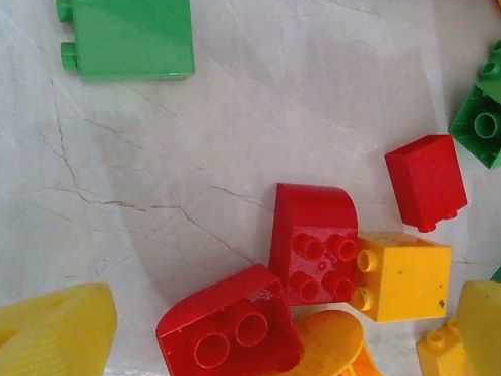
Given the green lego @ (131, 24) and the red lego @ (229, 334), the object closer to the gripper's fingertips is the red lego.
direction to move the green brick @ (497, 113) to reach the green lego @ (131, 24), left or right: left
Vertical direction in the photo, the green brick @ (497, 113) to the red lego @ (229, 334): down.
